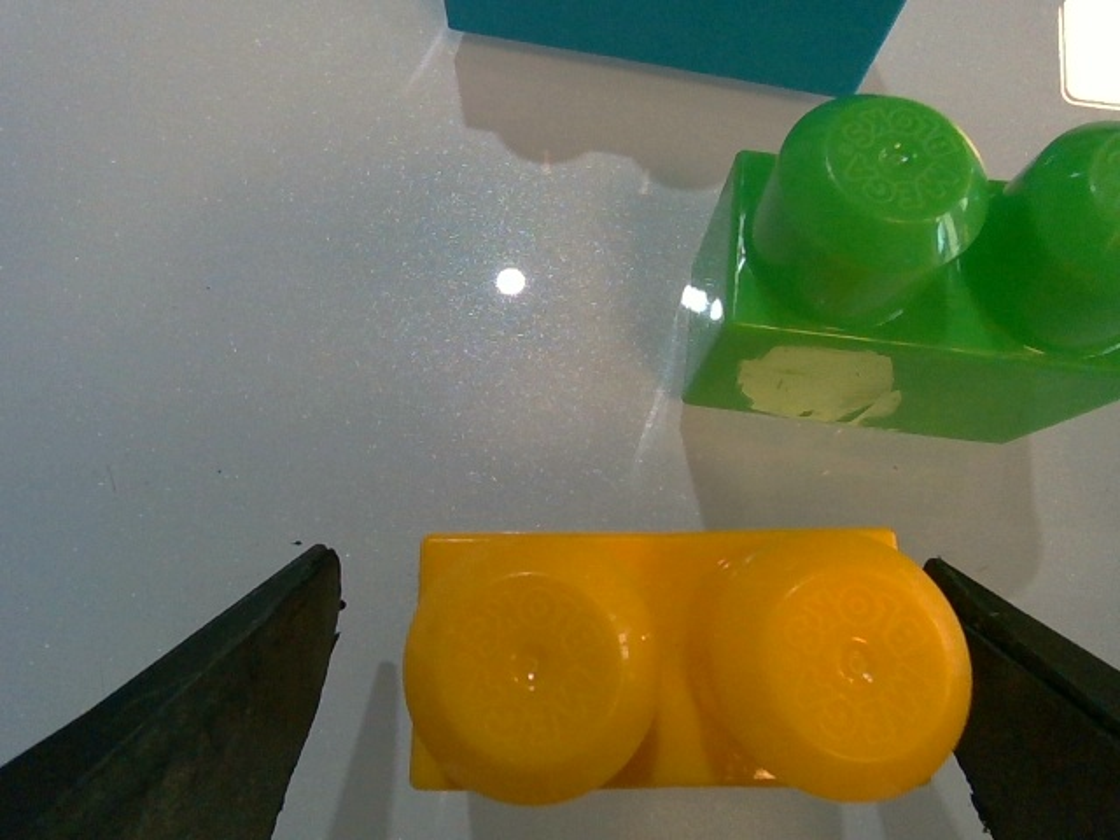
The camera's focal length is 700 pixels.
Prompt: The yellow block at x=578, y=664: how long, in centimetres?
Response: 5.5 cm, roughly.

